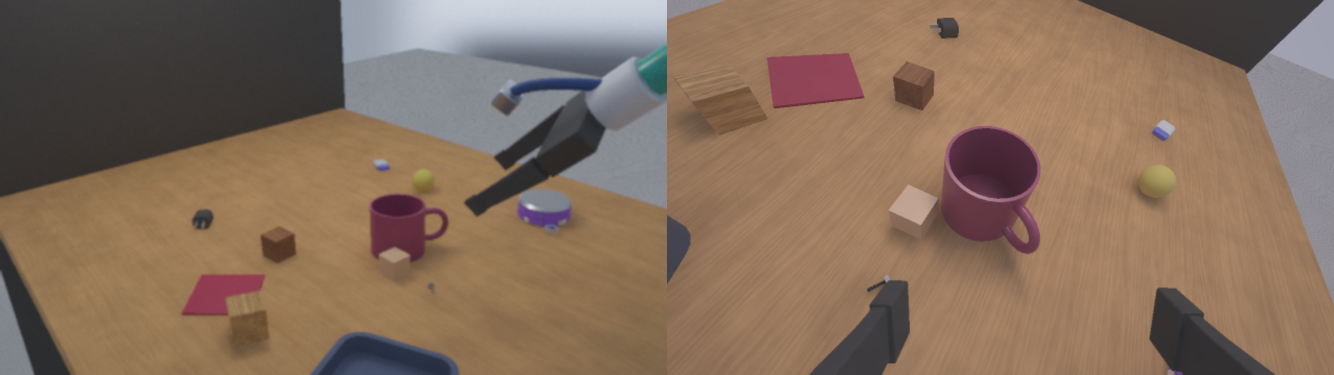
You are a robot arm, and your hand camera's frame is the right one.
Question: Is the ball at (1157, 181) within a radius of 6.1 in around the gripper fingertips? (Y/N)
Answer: N

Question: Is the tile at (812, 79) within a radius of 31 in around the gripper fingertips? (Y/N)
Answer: Y

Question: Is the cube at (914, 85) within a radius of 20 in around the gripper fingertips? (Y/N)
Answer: Y

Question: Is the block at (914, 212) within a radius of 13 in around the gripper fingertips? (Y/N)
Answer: Y

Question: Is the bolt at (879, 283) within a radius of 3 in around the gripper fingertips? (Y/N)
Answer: N

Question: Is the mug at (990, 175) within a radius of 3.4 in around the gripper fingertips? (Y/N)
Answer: N

